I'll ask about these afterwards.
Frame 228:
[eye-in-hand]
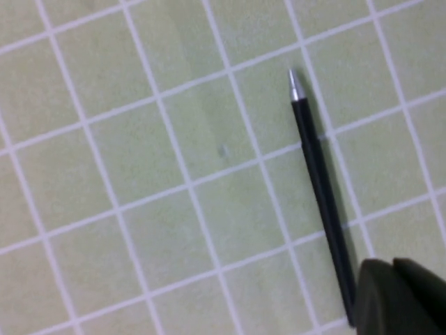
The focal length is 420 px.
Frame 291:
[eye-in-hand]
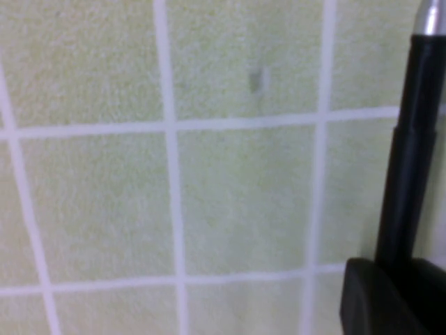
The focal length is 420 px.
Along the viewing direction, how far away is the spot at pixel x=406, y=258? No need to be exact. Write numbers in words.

Eleven centimetres

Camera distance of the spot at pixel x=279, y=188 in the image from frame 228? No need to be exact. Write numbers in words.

Twenty-two centimetres

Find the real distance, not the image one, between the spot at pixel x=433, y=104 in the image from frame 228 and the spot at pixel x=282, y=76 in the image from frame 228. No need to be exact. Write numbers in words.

Eight centimetres

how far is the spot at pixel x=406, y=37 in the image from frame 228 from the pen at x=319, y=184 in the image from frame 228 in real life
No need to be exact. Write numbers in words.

Eight centimetres

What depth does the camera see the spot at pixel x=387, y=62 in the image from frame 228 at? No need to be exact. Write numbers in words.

Twenty-one centimetres

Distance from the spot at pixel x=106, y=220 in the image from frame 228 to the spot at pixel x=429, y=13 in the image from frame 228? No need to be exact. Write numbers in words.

Nineteen centimetres

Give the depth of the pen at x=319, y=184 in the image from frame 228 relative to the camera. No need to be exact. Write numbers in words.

Twenty-two centimetres

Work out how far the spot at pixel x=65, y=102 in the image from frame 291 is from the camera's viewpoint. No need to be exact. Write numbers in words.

Eleven centimetres

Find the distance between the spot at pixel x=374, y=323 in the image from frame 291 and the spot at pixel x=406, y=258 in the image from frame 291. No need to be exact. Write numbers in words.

Four centimetres

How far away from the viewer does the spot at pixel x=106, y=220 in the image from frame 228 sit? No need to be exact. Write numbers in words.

Twenty-two centimetres

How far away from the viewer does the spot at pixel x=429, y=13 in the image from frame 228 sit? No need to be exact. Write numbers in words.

Twenty-one centimetres

